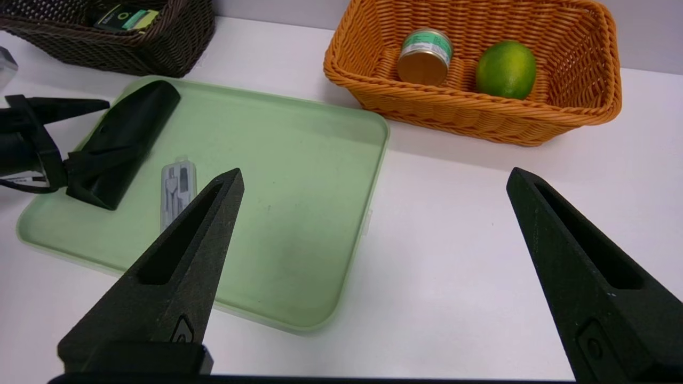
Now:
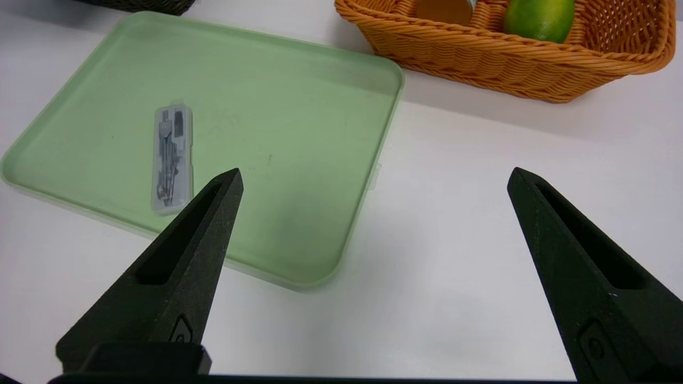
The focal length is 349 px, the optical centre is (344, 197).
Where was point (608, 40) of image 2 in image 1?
[568, 90]
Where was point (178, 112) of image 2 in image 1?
[183, 168]
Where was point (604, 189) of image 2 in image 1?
hidden
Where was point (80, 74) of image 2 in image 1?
[91, 136]
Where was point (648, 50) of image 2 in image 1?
[599, 103]
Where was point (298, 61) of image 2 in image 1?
[292, 116]
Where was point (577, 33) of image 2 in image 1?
[542, 83]
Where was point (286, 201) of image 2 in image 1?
[285, 249]
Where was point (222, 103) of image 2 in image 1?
[223, 158]
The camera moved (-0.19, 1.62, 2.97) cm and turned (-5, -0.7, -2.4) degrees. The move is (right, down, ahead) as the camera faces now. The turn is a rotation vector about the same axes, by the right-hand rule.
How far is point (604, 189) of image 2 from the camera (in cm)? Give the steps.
In image 1: hidden, so can't triangulate
Depth by eye: about 33.1 cm
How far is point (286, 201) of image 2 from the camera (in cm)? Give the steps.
In image 1: (285, 249)
Lens distortion: small
Without the rotation = (285, 249) rotated by (5, 0.7, 2.4) degrees = (288, 216)
Shift in y = 216 - 201 = 15 px
Pixels from centre = 216 - 197 = 19 px
Depth = (focal length * move down - pixels from centre * move ahead) / shift = (349 * 1.62 - 19 * 2.97) / 15 = (565.38 - 56.43) / 15 = 508.95 / 15 = 33.9 cm
